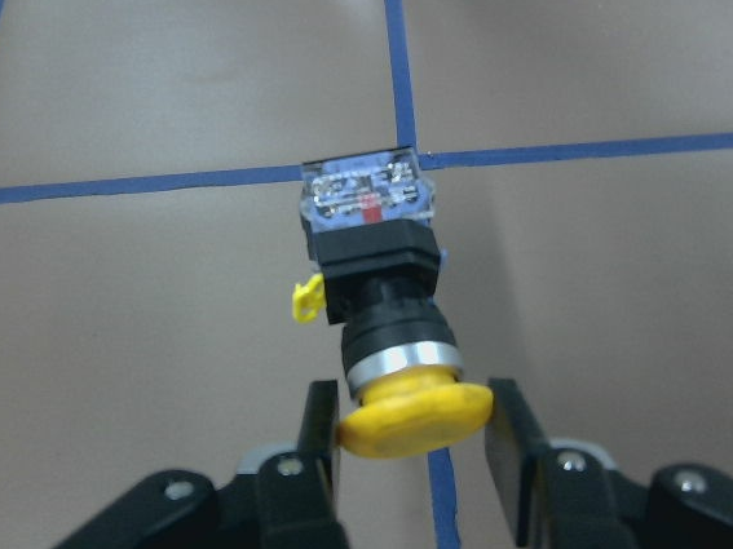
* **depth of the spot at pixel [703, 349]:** 260 millimetres
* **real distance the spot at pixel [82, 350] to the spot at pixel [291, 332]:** 95 millimetres
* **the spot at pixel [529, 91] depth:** 326 millimetres
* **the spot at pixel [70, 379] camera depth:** 264 millimetres
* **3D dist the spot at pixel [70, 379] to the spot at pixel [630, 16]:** 357 millimetres
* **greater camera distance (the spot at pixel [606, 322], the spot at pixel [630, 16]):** the spot at pixel [630, 16]
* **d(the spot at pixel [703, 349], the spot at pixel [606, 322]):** 42 millimetres
